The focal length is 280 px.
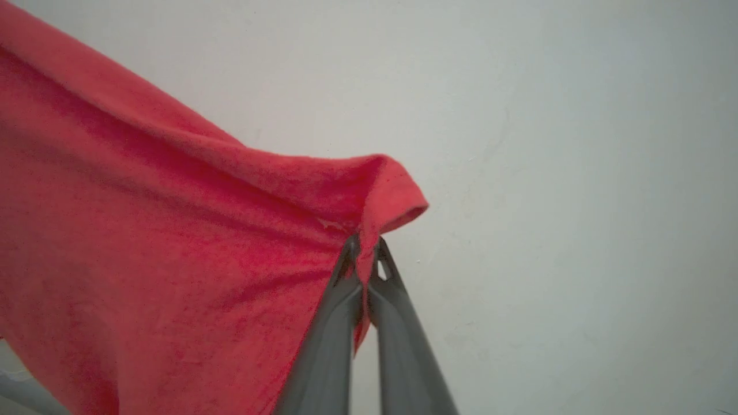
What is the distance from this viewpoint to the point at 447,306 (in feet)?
0.95

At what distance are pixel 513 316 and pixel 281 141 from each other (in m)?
0.29

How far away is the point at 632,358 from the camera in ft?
0.92

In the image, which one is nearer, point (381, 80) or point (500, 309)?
point (381, 80)

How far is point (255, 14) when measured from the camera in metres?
0.25

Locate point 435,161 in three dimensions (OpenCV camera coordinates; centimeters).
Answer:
(5.9, -6.1, 25.8)

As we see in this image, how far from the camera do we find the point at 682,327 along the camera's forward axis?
267 millimetres

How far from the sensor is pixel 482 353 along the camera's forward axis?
299 mm

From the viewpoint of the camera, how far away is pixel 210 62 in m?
0.26

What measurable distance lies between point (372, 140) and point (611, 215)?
0.23 metres

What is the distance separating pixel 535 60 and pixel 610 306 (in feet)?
0.79

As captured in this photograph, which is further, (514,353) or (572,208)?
(514,353)

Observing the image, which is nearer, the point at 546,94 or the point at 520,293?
the point at 546,94

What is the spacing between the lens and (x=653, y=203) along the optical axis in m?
0.24

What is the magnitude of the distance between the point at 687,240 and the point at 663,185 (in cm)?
5.9

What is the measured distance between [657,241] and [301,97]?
0.35m

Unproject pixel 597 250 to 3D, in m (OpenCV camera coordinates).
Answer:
(0.211, 0.020, 0.259)

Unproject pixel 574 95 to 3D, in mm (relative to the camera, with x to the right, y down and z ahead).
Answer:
(170, -111, 232)

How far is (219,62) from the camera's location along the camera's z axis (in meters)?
0.26

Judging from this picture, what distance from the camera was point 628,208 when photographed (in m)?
0.25

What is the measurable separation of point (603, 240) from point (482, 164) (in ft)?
0.44
